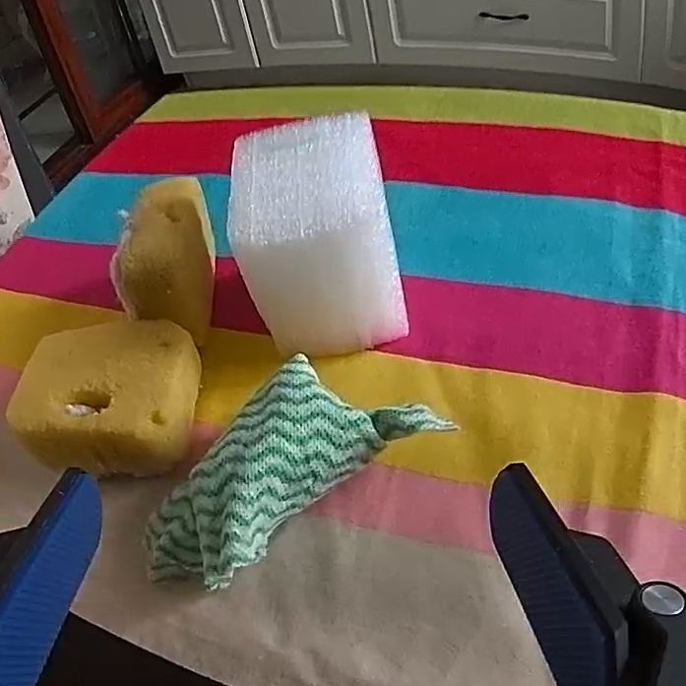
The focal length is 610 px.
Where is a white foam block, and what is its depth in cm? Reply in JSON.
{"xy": [317, 234], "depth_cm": 18.6}
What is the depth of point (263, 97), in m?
0.405
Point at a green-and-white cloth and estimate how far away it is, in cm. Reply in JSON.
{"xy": [273, 470], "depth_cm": 16.6}
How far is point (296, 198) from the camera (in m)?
0.196
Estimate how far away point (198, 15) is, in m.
1.724
